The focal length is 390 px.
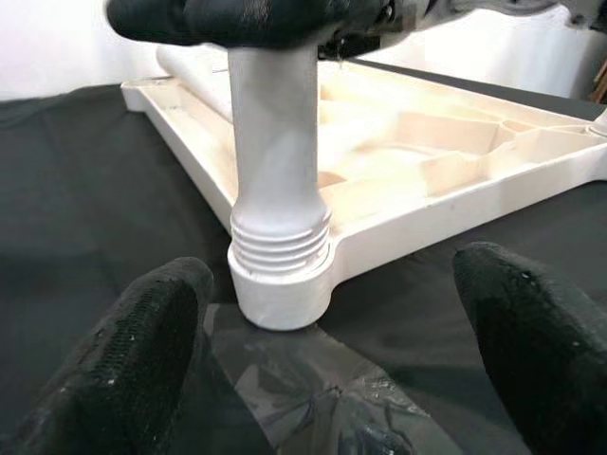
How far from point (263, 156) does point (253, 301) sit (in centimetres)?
7.0

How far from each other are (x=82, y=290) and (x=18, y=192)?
0.170 meters

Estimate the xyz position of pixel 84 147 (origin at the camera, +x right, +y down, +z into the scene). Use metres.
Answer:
(-0.245, -0.091, 0.425)

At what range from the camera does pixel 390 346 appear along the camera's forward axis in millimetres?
187

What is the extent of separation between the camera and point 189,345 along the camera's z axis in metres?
0.082

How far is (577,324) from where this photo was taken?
61mm

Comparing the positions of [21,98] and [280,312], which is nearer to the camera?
[280,312]

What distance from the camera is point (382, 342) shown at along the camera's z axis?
19.0 centimetres

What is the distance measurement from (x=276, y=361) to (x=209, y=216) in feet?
0.462

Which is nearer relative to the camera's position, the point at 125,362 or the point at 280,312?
the point at 125,362

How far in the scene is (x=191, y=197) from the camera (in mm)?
314

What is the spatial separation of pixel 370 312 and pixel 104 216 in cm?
21.8

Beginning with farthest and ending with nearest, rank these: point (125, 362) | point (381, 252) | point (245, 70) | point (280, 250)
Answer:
point (381, 252), point (280, 250), point (245, 70), point (125, 362)

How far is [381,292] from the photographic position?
220 mm

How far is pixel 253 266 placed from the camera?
0.569 ft

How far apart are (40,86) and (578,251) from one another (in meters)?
0.720

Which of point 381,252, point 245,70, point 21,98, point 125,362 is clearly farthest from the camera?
point 21,98

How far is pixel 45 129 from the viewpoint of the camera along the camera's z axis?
483mm

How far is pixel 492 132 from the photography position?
0.353m

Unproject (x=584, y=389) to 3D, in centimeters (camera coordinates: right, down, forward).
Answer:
(4.2, 2.4, 5.8)

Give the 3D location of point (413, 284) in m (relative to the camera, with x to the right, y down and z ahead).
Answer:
(0.062, 0.032, 0.225)

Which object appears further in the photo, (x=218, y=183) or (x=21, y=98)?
(x=21, y=98)

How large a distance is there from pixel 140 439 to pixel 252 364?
119mm
